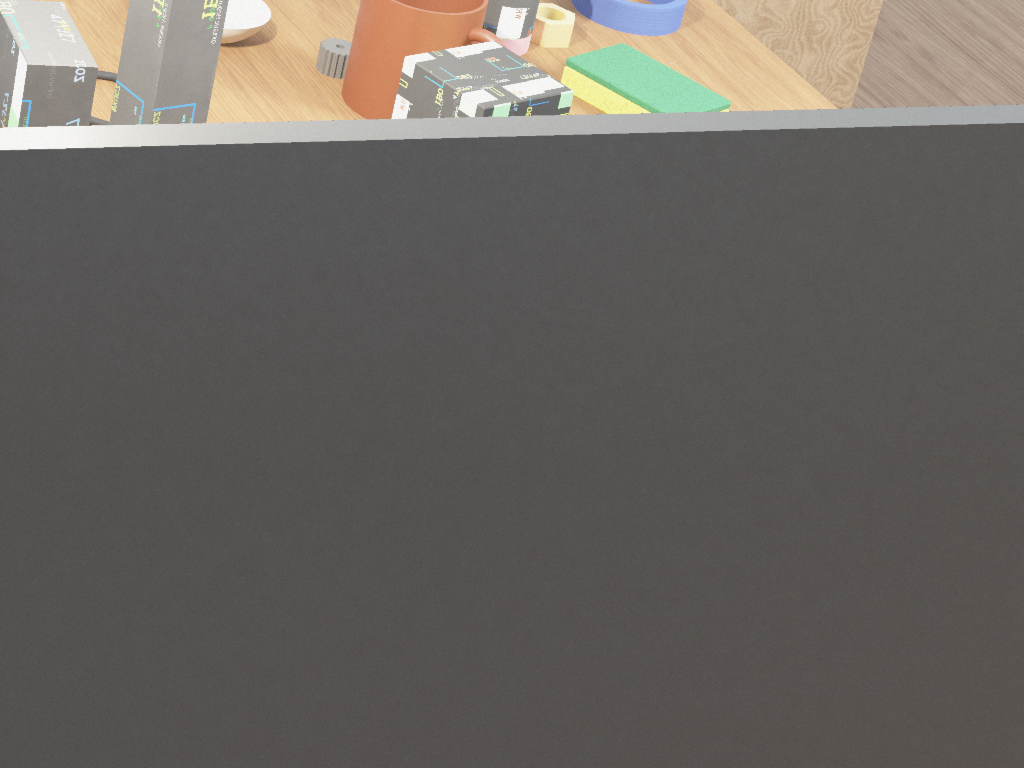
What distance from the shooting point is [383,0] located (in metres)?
2.076

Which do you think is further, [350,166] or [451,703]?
[451,703]

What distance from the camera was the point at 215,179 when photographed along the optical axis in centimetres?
129.8

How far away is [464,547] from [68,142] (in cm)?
34.4

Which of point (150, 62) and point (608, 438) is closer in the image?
point (608, 438)

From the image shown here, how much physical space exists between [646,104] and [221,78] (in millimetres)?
319

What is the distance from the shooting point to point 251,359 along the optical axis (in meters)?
1.363

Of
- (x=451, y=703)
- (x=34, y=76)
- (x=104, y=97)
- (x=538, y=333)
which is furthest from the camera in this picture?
(x=104, y=97)

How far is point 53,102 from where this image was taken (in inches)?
66.17

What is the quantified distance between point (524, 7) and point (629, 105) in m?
0.125

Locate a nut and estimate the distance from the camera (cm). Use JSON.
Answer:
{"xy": [552, 26], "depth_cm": 229.4}

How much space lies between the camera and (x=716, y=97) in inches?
87.56

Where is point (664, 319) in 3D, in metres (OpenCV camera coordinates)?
(0.077, -0.032, 1.472)

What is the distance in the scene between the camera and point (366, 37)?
2097mm

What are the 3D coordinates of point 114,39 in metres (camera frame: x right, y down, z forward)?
(-0.291, -0.252, 2.140)

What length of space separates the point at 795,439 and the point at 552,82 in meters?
0.306

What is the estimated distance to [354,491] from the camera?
1438 mm

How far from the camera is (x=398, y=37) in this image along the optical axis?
6.824ft
